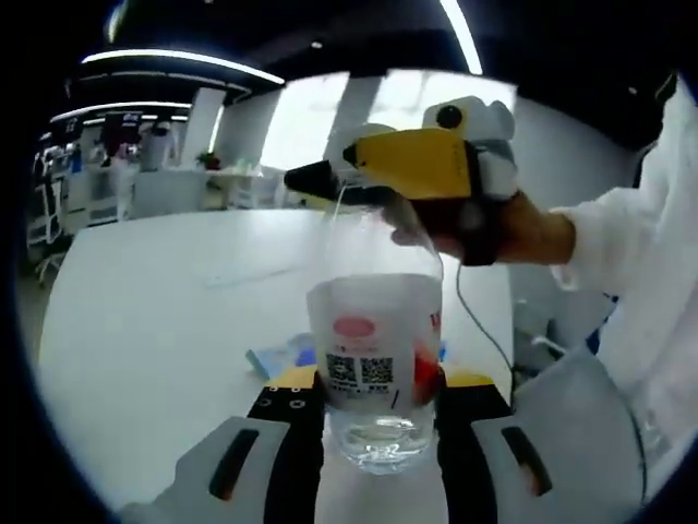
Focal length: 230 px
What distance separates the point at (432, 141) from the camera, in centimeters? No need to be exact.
6 centimeters or so.

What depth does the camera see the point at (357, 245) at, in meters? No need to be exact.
Maybe 0.07 meters.

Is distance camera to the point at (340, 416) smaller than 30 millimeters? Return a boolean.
False

